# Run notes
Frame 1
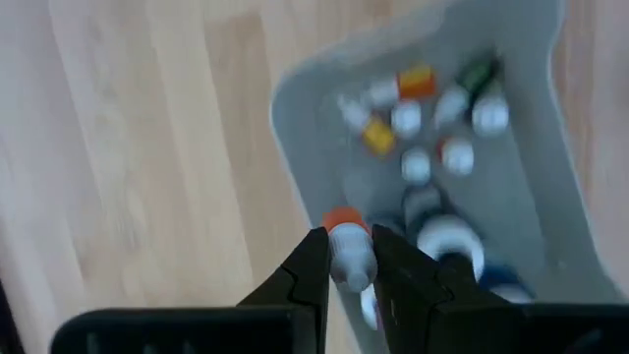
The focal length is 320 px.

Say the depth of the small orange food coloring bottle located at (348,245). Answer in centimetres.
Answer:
9.3 centimeters.
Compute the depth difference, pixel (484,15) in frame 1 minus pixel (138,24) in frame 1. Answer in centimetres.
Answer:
-5.2 centimeters.
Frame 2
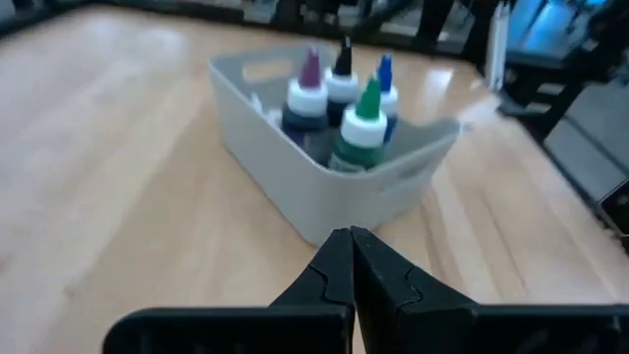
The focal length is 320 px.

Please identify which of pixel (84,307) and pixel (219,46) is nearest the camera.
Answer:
Pixel (84,307).
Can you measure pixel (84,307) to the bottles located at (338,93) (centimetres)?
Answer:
21.9 centimeters.
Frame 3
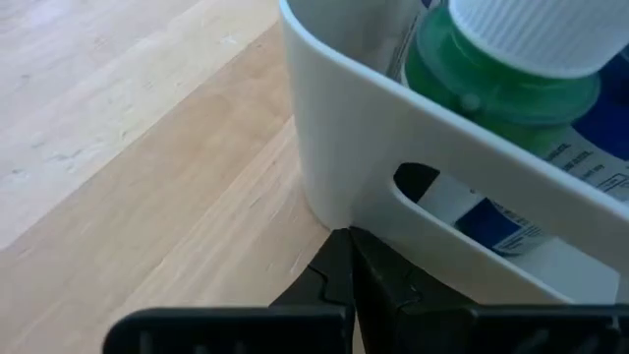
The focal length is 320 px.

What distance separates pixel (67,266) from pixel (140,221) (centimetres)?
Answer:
2.8 centimeters.
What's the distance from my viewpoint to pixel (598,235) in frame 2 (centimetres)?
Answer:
31.3 centimeters.
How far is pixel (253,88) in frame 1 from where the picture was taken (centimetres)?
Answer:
24.6 centimeters.
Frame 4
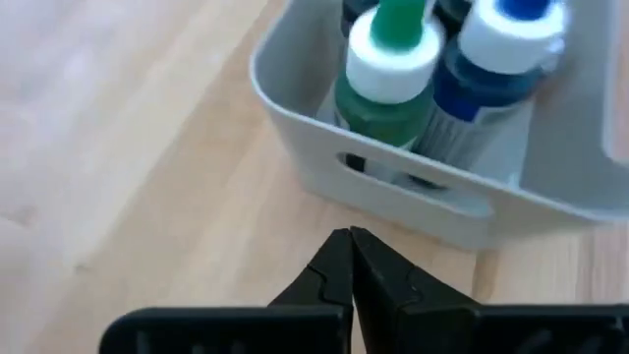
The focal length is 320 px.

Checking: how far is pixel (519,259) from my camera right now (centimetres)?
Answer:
16.3 centimeters.
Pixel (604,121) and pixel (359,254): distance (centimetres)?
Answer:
13.2 centimeters.
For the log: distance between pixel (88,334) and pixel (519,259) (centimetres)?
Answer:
21.7 centimeters.
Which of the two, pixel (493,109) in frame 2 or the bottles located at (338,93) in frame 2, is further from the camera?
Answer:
Pixel (493,109) in frame 2.
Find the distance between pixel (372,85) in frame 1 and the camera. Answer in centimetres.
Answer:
22.5 centimeters.
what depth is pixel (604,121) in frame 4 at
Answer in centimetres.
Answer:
13.7 centimeters.
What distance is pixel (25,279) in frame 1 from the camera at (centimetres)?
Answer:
34.4 centimeters.
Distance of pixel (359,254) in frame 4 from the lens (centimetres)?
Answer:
8.5 centimeters.
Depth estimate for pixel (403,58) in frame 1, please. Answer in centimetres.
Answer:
21.8 centimeters.
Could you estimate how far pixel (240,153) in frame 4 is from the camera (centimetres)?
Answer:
18.9 centimeters.
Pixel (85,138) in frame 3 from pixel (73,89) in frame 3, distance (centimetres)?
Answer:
3.2 centimeters.
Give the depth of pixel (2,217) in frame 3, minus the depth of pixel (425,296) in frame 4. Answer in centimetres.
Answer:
5.7 centimeters.
